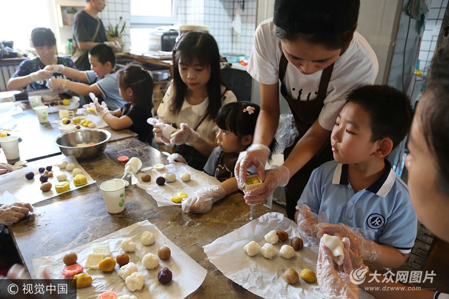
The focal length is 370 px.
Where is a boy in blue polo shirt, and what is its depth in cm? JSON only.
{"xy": [364, 178], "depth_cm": 110.0}
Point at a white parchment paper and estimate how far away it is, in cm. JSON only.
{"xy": [174, 185], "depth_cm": 131.9}
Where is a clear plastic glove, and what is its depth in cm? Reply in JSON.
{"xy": [354, 239], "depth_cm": 95.1}
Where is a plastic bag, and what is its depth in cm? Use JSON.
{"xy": [286, 132], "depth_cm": 147.9}
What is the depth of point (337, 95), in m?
1.195
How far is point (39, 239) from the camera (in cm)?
101.8
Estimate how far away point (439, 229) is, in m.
0.647
